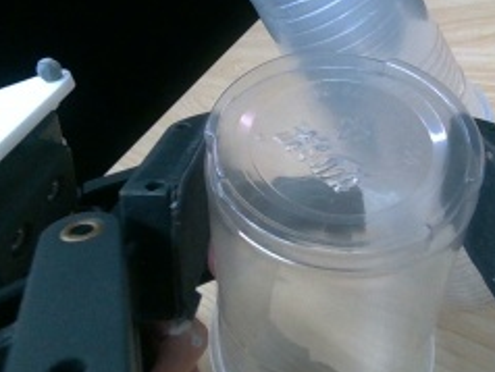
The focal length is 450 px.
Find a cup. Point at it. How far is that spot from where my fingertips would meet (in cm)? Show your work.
Where the fingertips would meet: at (324, 154), depth ~ 11.2 cm
Cup: at (346, 163), depth ~ 9.3 cm
Forward = object depth - fingertip depth = 9.3 - 11.2 = -1.9 cm
Right of the fingertips ~ 0.3 cm
Down from the fingertips ~ 0.1 cm
Distance = sqrt(forward**2 + right**2 + down**2) = sqrt((-1.9)**2 + 0.3**2 + 0.1**2) = 1.9 cm
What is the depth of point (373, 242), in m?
0.080
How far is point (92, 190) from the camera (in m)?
0.171
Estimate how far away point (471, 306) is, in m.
0.218
